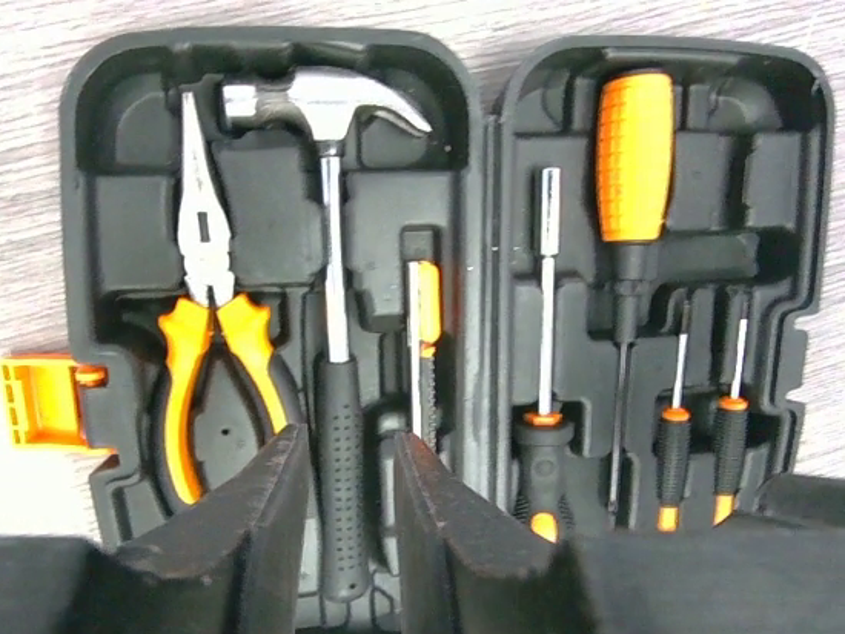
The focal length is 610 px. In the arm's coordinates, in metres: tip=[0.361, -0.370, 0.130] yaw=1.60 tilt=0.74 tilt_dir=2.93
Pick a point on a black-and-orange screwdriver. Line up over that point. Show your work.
Black-and-orange screwdriver: at (635, 137)
Spot straight below the gripper: (299, 373)
Offset right in the image: about 0.126 m
Offset up in the image: about 0.092 m
Image right, in the arm's axes = (cos(yaw), sin(yaw)) = (cos(1.60), sin(1.60)) = (-0.029, 1.000)
Image up, in the arm's axes = (-sin(yaw), cos(yaw)) = (-1.000, -0.029)
Move = offset right * image right + offset up * image up = 0.126 * (-0.029, 1.000) + 0.092 * (-1.000, -0.029) = (-0.096, 0.123) m
Goal = tip + move = (0.361, -0.370) + (-0.096, 0.123) = (0.265, -0.247) m
Distance to move = sqrt((-0.096)^2 + 0.123^2) = 0.156 m
Lined up to begin with (within 0.02 m)? 0.156 >= 0.02, so no
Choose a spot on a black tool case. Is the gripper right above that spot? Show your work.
Black tool case: at (443, 198)
Spot straight below the gripper: (299, 373)
Offset right in the image: about 0.051 m
Offset up in the image: about 0.068 m
Image right, in the arm's axes = (cos(yaw), sin(yaw)) = (cos(1.60), sin(1.60)) = (-0.029, 1.000)
Image up, in the arm's axes = (-sin(yaw), cos(yaw)) = (-1.000, -0.029)
Move = offset right * image right + offset up * image up = 0.051 * (-0.029, 1.000) + 0.068 * (-1.000, -0.029) = (-0.069, 0.049) m
Goal = tip + move = (0.361, -0.370) + (-0.069, 0.049) = (0.292, -0.321) m
Distance to move = sqrt((-0.069)^2 + 0.049^2) = 0.085 m
Lined up (within 0.02 m)? 0.085 >= 0.02, so no
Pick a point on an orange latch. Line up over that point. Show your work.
Orange latch: at (43, 384)
Spot straight below the gripper: (299, 373)
Offset right in the image: about -0.098 m
Offset up in the image: about -0.004 m
Image right, in the arm's axes = (cos(yaw), sin(yaw)) = (cos(1.60), sin(1.60)) = (-0.029, 1.000)
Image up, in the arm's axes = (-sin(yaw), cos(yaw)) = (-1.000, -0.029)
Move = offset right * image right + offset up * image up = -0.098 * (-0.029, 1.000) + (-0.004) * (-1.000, -0.029) = (0.007, -0.098) m
Goal = tip + move = (0.361, -0.370) + (0.007, -0.098) = (0.368, -0.468) m
Distance to move = sqrt(0.007^2 + (-0.098)^2) = 0.098 m
Lined up to begin with (within 0.02 m)? 0.098 >= 0.02, so no
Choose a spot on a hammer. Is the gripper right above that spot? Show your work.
Hammer: at (320, 99)
Spot straight below the gripper: (299, 373)
Offset right in the image: about 0.006 m
Offset up in the image: about 0.100 m
Image right, in the arm's axes = (cos(yaw), sin(yaw)) = (cos(1.60), sin(1.60)) = (-0.029, 1.000)
Image up, in the arm's axes = (-sin(yaw), cos(yaw)) = (-1.000, -0.029)
Move = offset right * image right + offset up * image up = 0.006 * (-0.029, 1.000) + 0.100 * (-1.000, -0.029) = (-0.100, 0.003) m
Goal = tip + move = (0.361, -0.370) + (-0.100, 0.003) = (0.261, -0.367) m
Distance to move = sqrt((-0.100)^2 + 0.003^2) = 0.100 m
Lined up (within 0.02 m)? 0.100 >= 0.02, so no
